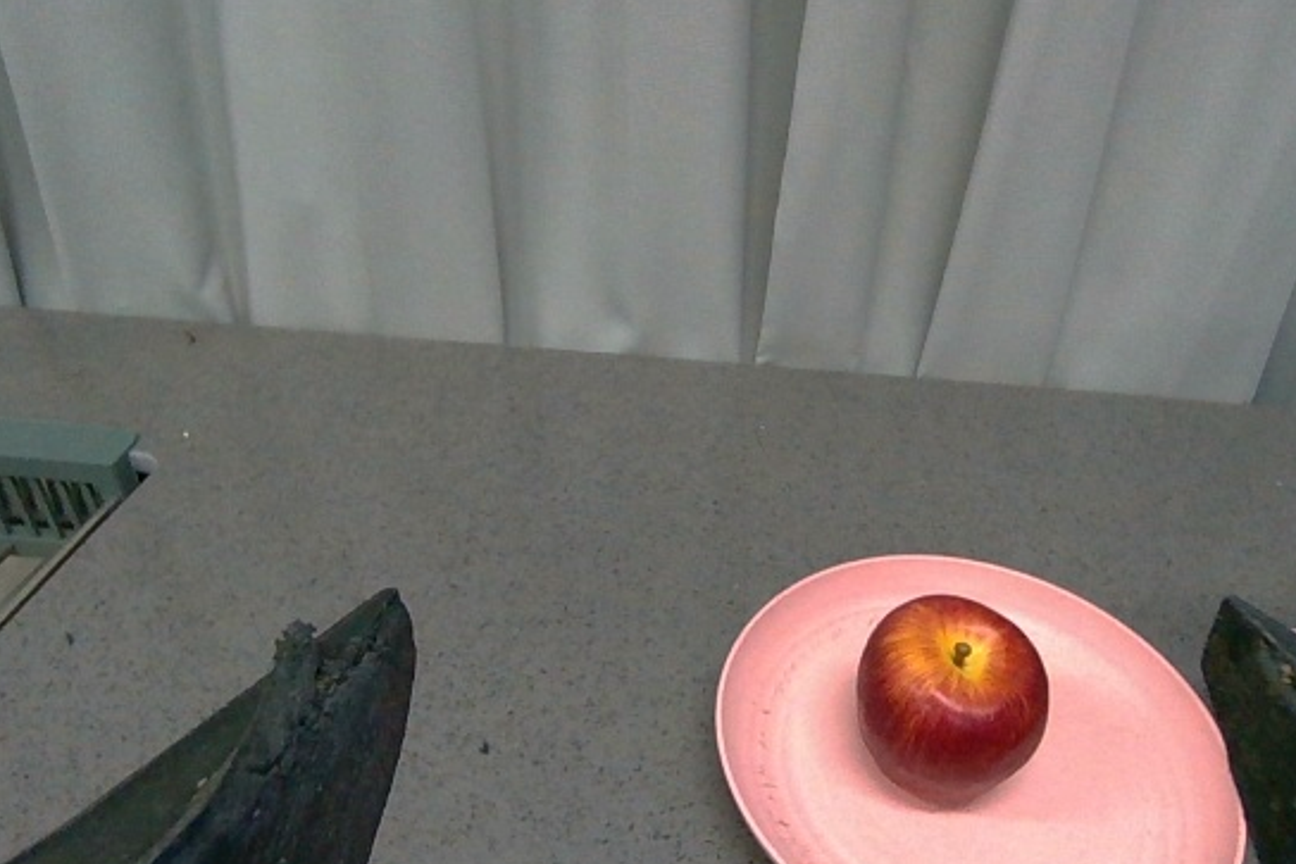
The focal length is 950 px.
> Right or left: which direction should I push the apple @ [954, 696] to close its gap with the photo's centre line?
Left
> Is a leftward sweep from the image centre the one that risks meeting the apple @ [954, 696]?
No
